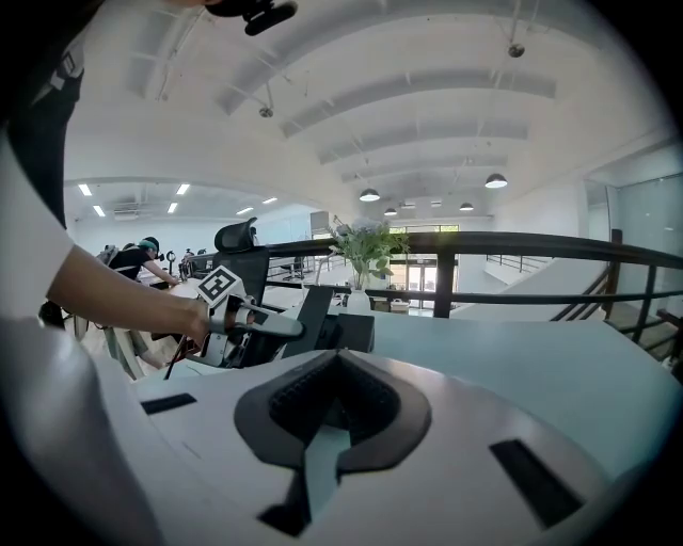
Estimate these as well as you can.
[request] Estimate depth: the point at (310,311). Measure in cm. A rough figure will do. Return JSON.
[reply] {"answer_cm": 27}
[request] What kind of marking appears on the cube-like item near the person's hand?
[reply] It bears a black-and-white square pattern resembling a fiducial marker.
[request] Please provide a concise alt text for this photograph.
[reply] A fisheye view from a gripper shows a person's arm reaching over a pale table in a bright, white-walled hall.
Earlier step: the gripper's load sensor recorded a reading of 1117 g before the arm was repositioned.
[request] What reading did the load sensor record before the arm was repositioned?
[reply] 1117 g
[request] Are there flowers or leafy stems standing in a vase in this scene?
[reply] Yes, a vase holding leafy stems stands near the dark railing.
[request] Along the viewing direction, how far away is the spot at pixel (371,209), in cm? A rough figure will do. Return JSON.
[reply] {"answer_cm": 642}
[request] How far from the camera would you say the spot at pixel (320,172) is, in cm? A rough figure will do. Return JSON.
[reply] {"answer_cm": 443}
